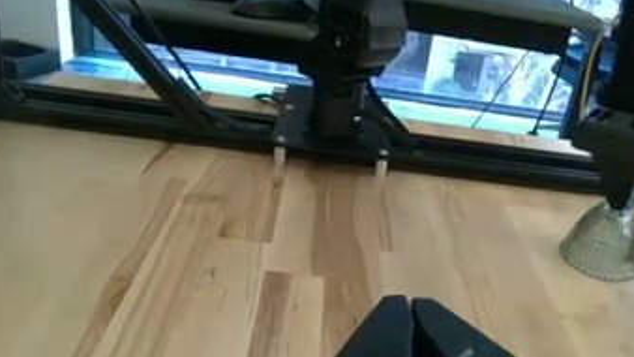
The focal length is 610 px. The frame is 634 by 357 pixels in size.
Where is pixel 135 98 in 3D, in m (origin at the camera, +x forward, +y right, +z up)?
(0.708, -0.203, 0.089)

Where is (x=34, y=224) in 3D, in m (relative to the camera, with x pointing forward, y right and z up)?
(0.478, -0.215, -0.036)

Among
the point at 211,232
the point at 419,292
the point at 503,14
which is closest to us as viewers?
the point at 419,292

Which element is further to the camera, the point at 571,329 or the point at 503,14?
the point at 503,14

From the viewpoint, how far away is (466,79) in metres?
3.45

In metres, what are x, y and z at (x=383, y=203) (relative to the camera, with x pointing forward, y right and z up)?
(0.584, 0.065, -0.025)

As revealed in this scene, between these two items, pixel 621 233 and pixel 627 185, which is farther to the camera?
pixel 621 233

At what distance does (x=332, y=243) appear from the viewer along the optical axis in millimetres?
502

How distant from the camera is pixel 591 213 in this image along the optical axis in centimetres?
50.9

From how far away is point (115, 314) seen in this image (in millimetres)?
391

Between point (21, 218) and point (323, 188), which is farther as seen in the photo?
point (323, 188)

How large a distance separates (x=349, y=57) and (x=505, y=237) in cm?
22.7

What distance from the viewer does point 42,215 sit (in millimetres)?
491

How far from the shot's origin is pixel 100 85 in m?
0.76

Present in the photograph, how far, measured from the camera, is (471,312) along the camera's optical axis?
0.43 metres

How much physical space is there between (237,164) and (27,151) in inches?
7.72

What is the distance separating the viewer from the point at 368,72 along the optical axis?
60.8 cm

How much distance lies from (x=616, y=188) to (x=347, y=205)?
23.5 centimetres

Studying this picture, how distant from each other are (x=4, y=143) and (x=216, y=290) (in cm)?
31.0

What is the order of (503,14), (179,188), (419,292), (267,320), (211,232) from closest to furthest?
(267,320)
(419,292)
(211,232)
(179,188)
(503,14)

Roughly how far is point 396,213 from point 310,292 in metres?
0.16

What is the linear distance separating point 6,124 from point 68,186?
159mm

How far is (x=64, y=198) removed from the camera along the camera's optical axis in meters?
0.52
